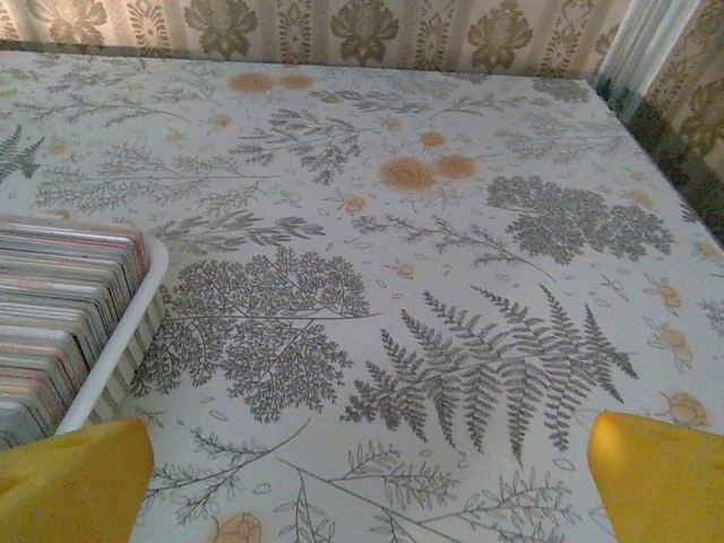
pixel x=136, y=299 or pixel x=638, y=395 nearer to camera Pixel x=136, y=299
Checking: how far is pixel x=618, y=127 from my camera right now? About 40.1 cm
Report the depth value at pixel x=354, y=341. About 23.1 cm
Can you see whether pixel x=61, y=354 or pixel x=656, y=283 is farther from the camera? Pixel x=656, y=283
